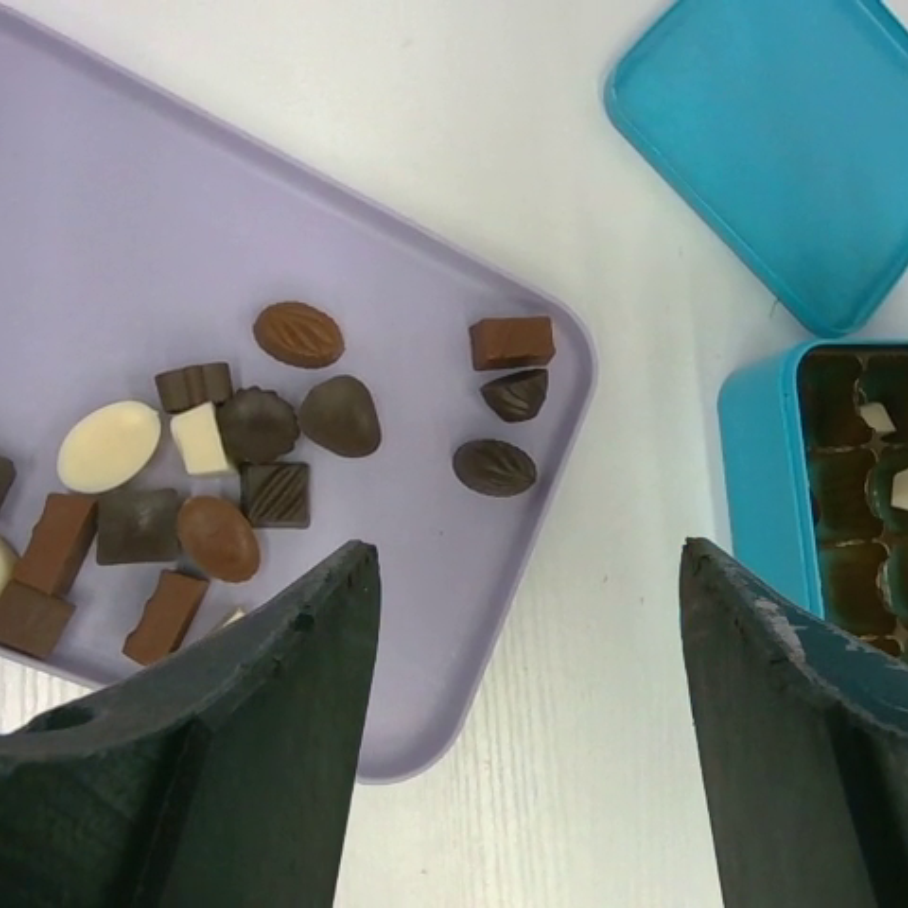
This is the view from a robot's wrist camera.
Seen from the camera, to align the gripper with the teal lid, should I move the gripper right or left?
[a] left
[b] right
b
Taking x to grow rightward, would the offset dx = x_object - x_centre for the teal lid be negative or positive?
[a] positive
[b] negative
a
